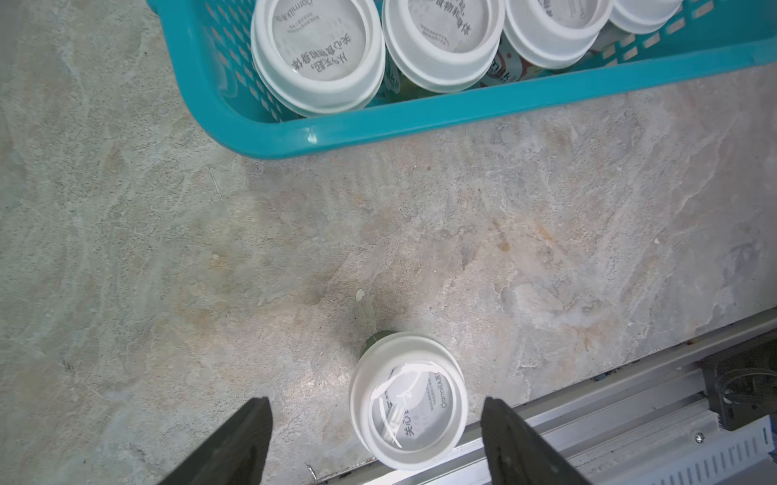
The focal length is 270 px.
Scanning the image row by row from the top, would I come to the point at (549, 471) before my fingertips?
No.
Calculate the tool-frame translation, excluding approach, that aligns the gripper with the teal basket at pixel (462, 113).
To line the gripper up with the teal basket at pixel (462, 113) in its own frame, it should move 3.8 centimeters to the right and 8.5 centimeters up.
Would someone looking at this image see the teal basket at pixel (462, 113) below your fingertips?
No.
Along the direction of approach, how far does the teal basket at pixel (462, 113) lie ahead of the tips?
The teal basket at pixel (462, 113): 7.5 centimeters.
